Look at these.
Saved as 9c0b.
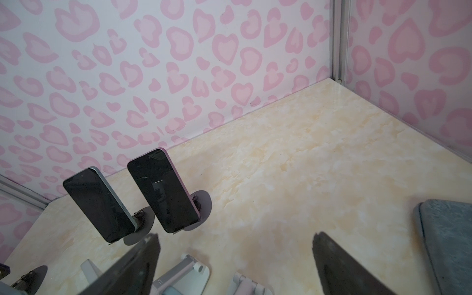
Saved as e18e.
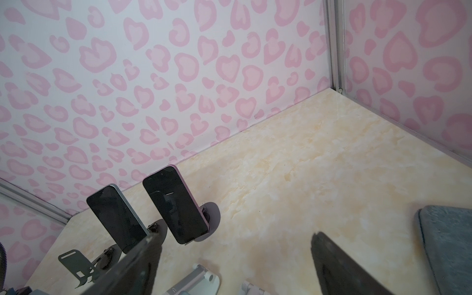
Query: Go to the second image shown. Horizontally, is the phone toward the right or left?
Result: left
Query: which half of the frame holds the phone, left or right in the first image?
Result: left
